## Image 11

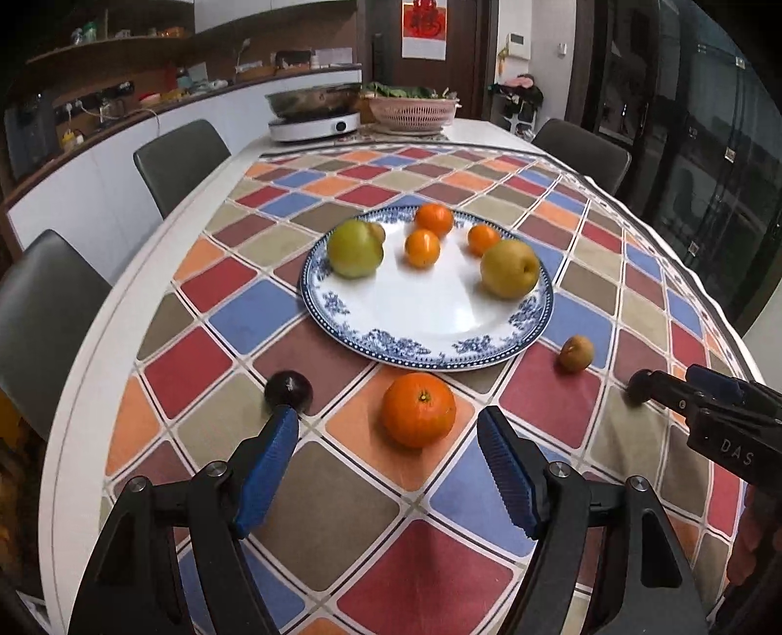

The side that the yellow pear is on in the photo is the right.
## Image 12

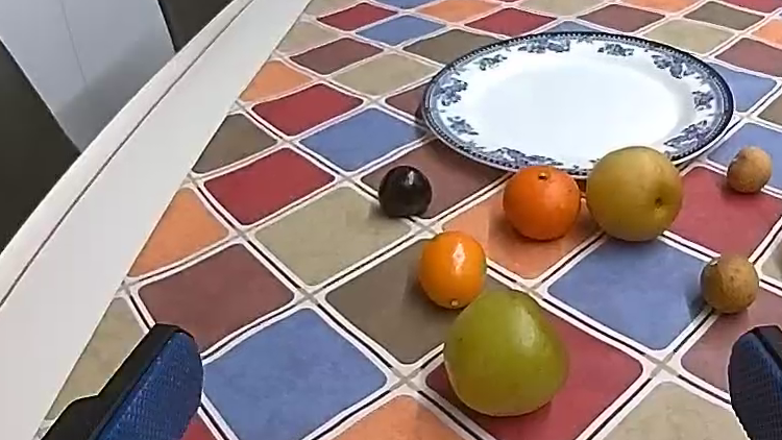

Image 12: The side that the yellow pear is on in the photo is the right.
